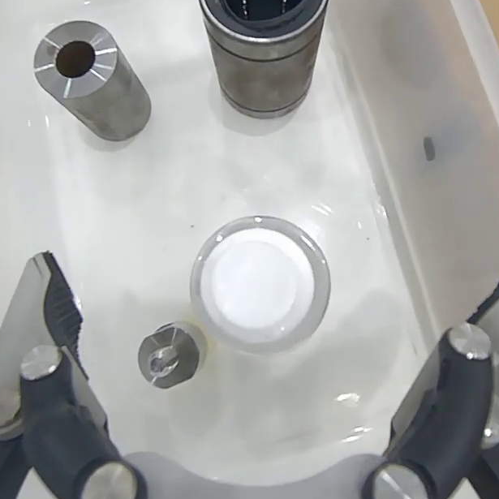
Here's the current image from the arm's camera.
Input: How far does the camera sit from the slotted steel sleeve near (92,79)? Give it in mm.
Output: roughly 166 millimeters
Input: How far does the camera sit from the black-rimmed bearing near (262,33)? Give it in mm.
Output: roughly 147 millimeters
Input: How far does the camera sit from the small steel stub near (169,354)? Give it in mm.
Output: roughly 150 millimeters
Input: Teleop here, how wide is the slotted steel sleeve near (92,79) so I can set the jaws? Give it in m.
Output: roughly 0.034 meters
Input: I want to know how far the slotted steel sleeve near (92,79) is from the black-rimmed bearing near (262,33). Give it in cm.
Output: roughly 7.7 centimeters
